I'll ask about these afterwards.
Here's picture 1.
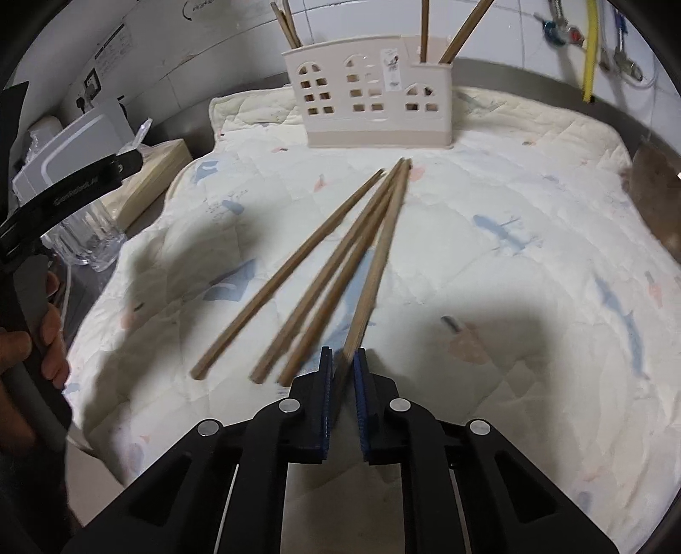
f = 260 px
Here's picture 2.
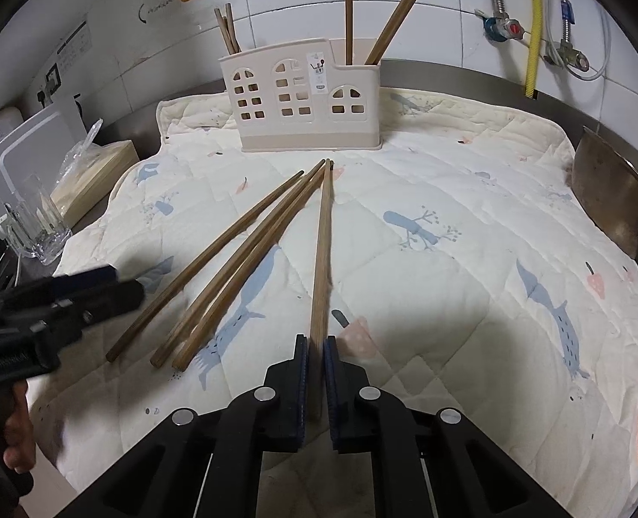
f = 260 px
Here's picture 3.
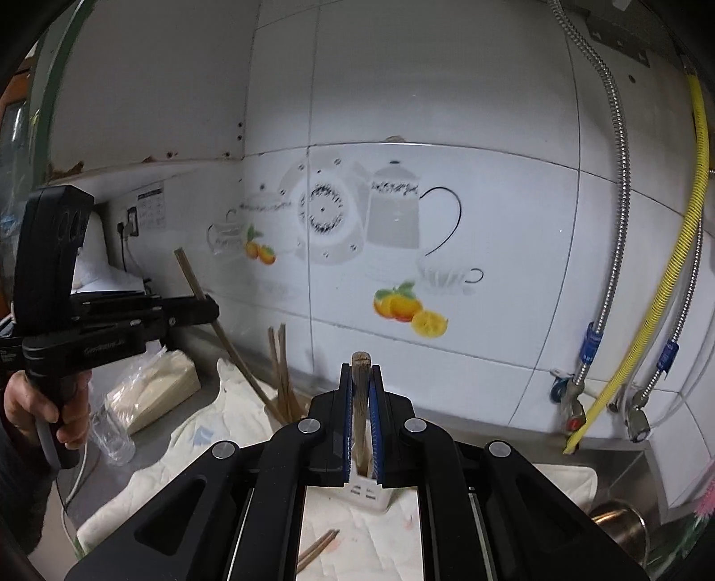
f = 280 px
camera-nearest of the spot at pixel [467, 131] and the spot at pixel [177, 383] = the spot at pixel [467, 131]
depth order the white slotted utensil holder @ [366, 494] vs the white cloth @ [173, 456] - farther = the white cloth
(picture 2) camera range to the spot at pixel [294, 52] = 222 mm
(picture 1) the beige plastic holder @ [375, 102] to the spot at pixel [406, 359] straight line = 268 mm
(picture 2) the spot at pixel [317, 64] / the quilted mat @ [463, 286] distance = 259 mm
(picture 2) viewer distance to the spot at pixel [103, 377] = 116 mm
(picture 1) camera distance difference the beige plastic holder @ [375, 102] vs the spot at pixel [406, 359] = 111 mm
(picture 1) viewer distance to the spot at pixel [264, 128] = 371 mm
